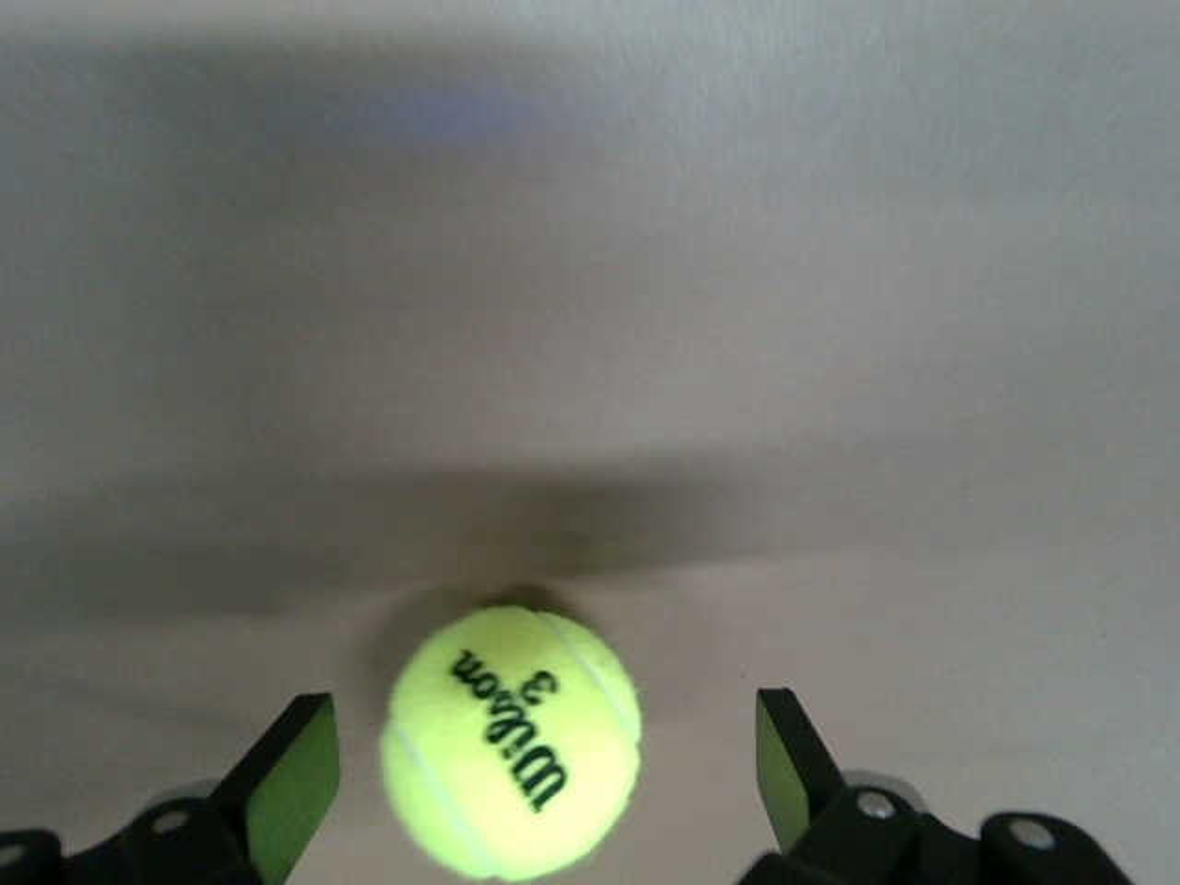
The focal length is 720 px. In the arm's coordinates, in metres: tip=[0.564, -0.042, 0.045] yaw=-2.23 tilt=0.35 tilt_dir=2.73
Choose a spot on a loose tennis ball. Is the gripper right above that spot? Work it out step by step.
Loose tennis ball: at (515, 742)
Spot straight below the gripper: (545, 671)
Offset right in the image ~ -0.007 m
Offset up in the image ~ -0.008 m
Image right, in the arm's axes = (cos(yaw), sin(yaw)) = (cos(-2.23), sin(-2.23)) = (-0.612, -0.790)
Image up, in the arm's axes = (-sin(yaw), cos(yaw)) = (0.790, -0.612)
Move = offset right * image right + offset up * image up = -0.007 * (-0.612, -0.790) + (-0.008) * (0.790, -0.612) = (-0.002, 0.010) m
Goal = tip + move = (0.564, -0.042) + (-0.002, 0.010) = (0.562, -0.032) m
Length of the move = sqrt((-0.002)**2 + 0.010**2) = 0.010 m
Lined up (within 0.02 m)? 0.010 < 0.02, so yes
